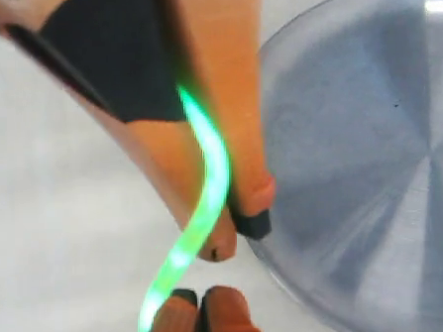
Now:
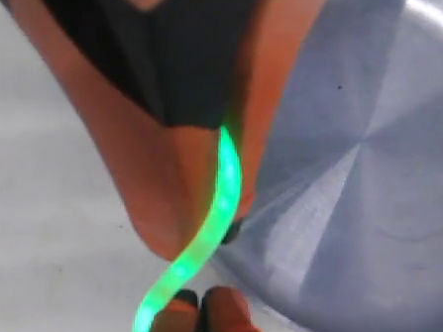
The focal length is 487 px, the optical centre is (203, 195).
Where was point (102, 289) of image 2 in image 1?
hidden
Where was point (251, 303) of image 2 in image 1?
[325, 317]
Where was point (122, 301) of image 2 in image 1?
hidden
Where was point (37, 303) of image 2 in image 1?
out of view
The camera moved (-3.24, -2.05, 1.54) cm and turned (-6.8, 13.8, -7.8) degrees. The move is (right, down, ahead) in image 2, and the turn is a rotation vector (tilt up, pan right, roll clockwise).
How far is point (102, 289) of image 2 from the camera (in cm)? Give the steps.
Match in image 1: hidden, so can't triangulate
Depth ~ 25.2 cm
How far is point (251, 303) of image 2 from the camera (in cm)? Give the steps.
Match in image 1: (325, 317)
Lens distortion: small
With the camera's turn undone = (325, 317) rotated by (6.8, -13.8, 7.8) degrees = (191, 261)
Parallax in x = 191 - 251 = -60 px
Pixels from centre = 191 - 203 = -12 px
Depth = (focal length * move right - pixels from centre * move ahead) / parallax = (487 * (-3.24) - (-12) * 1.54) / (-60) = (-1577.88 - (-18.48)) / (-60) = -1559.4 / (-60) = 26.0 cm
